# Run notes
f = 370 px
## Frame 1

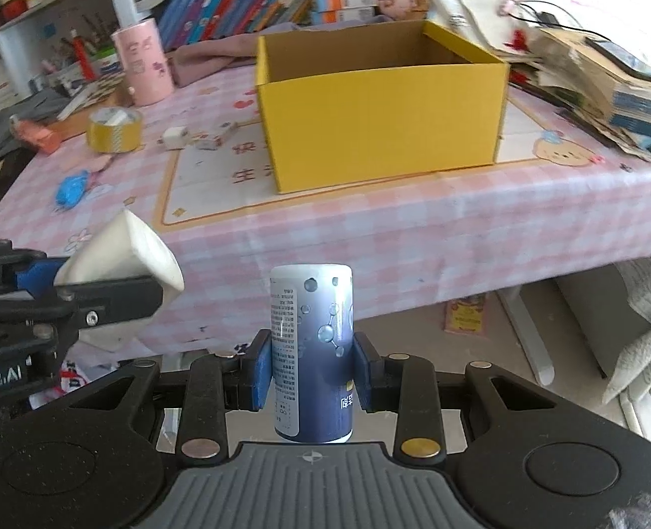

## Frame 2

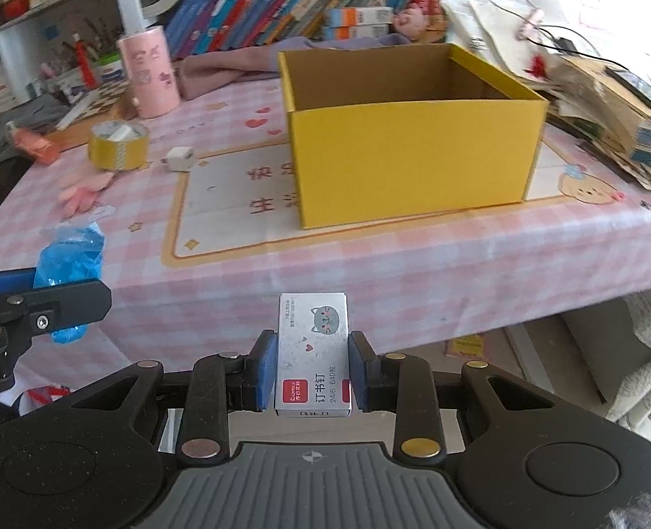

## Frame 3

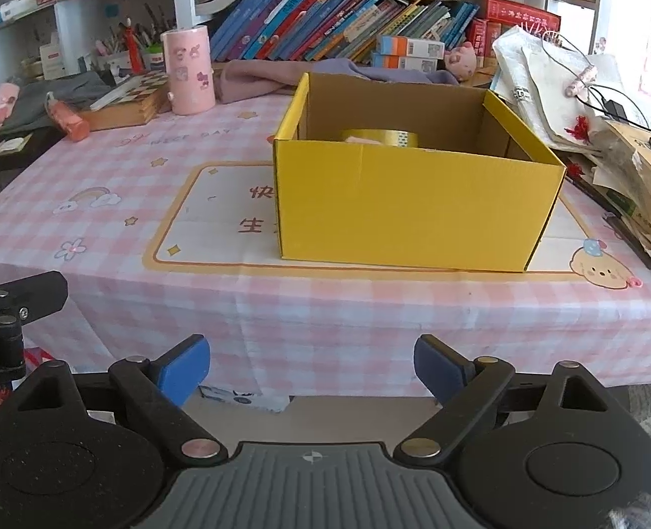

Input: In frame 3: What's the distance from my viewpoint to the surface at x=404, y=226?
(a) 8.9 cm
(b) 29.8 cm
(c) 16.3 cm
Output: (b)
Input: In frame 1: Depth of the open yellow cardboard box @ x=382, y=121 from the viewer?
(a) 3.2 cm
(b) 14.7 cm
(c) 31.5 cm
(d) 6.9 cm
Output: (c)
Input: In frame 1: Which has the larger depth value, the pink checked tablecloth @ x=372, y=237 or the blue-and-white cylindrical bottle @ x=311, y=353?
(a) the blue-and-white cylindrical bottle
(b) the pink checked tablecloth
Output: (b)
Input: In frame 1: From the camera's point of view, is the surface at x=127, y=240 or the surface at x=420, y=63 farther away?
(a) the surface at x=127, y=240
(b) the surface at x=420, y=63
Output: (b)
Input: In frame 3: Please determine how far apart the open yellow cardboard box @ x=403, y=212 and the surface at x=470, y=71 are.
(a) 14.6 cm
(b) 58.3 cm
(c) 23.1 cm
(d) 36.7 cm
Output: (b)
